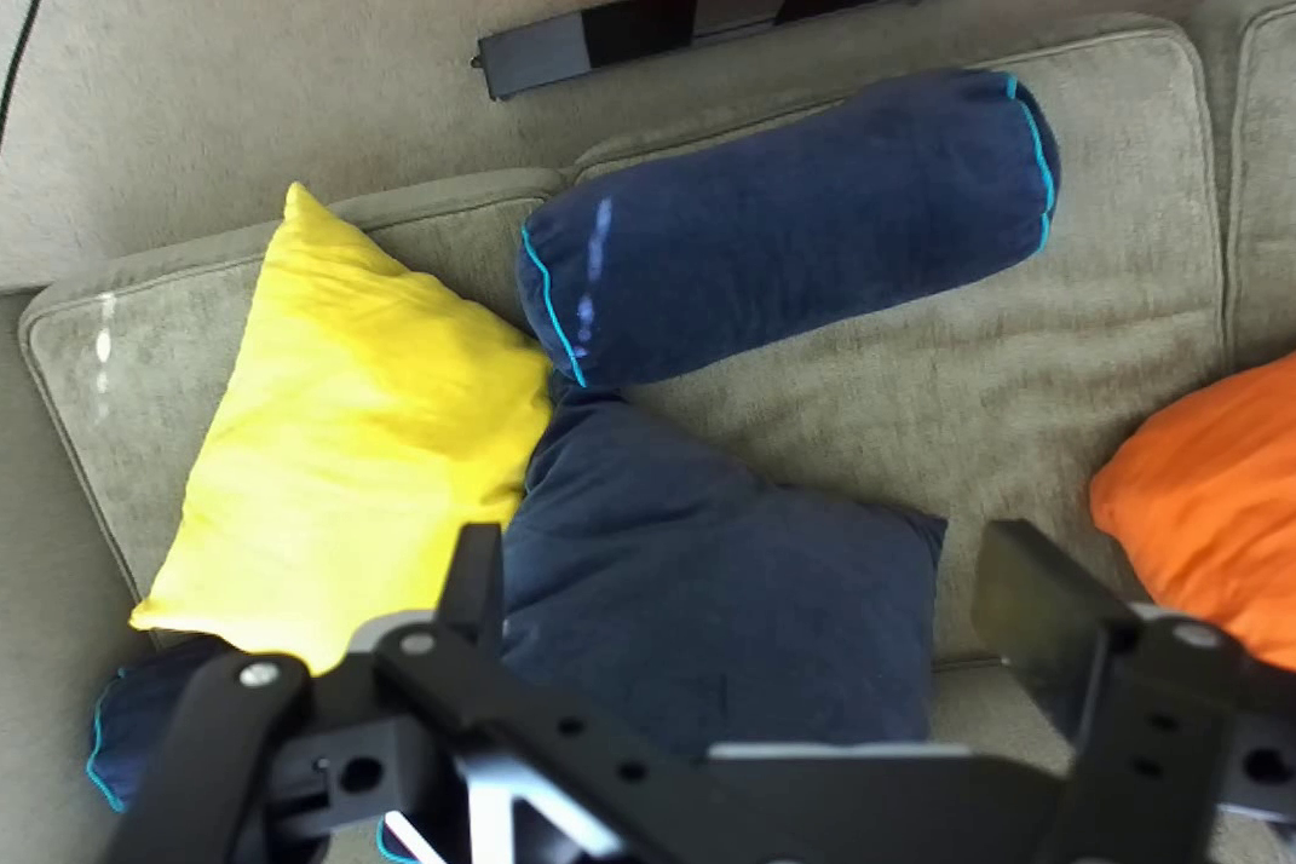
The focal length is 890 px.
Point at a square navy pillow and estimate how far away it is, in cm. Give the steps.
Location: (720, 597)
Edge pixels: (511, 521), (930, 684)
Size in pixels = √((930 - 511)² + (684 - 521)²) = 450 px
Physical size ≈ 36.4 cm
Distance from the camera = focal length · physical size / size in pixels = 890 · 36.4 / 450 = 72.0 cm
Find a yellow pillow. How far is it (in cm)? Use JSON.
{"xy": [381, 419], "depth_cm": 73.6}
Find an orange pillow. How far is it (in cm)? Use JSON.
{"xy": [1220, 488], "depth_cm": 72.4}
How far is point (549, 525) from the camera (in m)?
0.708
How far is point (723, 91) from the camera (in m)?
1.155
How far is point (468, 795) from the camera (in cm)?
9.8
